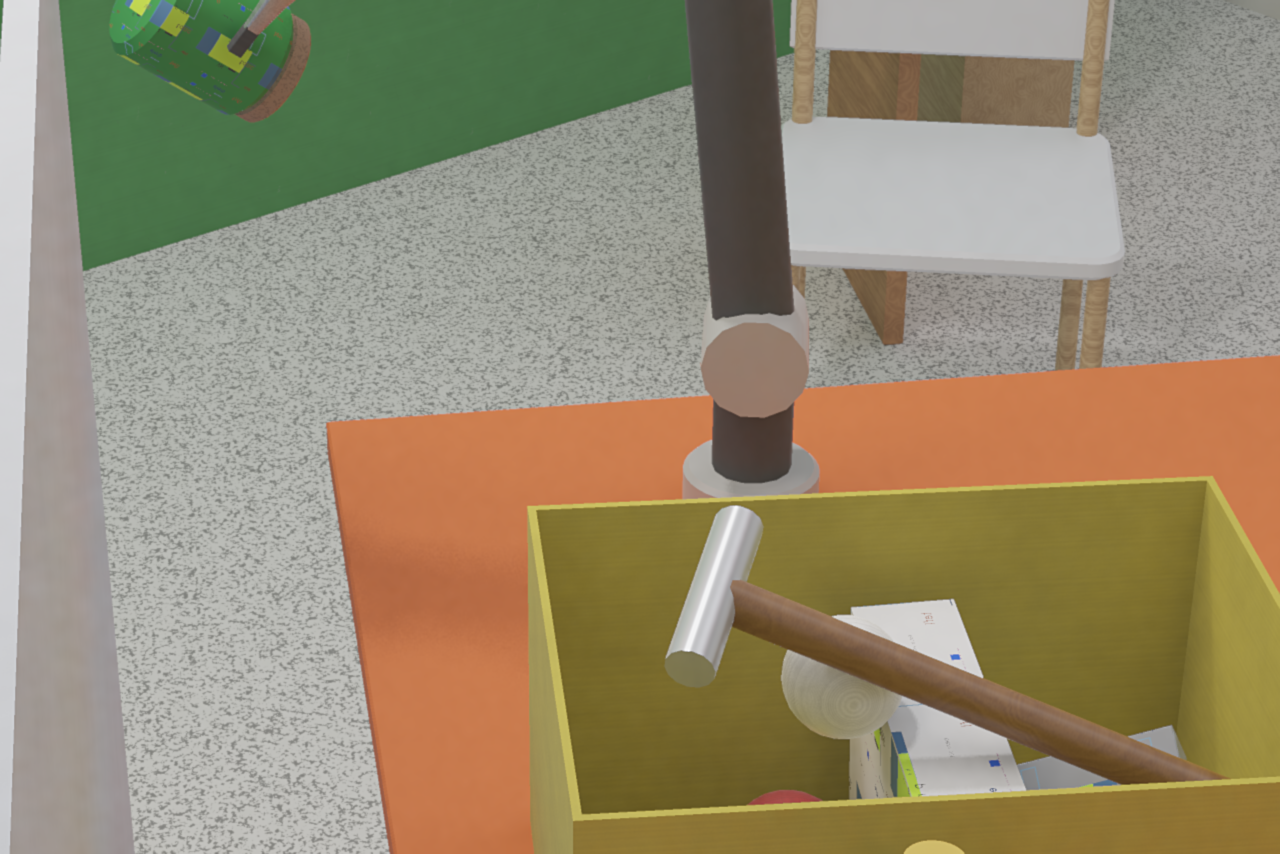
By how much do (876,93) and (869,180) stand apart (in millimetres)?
560

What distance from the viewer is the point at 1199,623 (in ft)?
5.583

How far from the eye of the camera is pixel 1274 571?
6.590 ft

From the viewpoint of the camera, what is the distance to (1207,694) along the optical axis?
66.59 inches

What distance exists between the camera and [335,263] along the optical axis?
14.870 ft

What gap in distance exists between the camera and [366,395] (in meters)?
4.146

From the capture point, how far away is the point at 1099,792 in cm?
140.3

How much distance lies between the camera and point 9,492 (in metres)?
1.182

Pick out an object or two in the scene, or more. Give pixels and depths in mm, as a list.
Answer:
- hammer [887,664]: 1500 mm

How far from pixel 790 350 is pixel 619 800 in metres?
0.381

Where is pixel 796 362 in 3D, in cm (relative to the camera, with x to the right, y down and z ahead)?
(10.7, -4.4, 197.7)

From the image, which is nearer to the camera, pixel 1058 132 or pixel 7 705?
pixel 7 705

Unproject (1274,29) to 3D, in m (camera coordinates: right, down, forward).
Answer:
(1.209, -0.758, 5.490)

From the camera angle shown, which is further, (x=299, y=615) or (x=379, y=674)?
(x=299, y=615)

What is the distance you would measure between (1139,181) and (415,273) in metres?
1.253

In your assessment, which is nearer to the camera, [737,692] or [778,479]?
[737,692]

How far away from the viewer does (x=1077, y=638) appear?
67.64 inches

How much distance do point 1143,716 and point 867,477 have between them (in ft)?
1.367
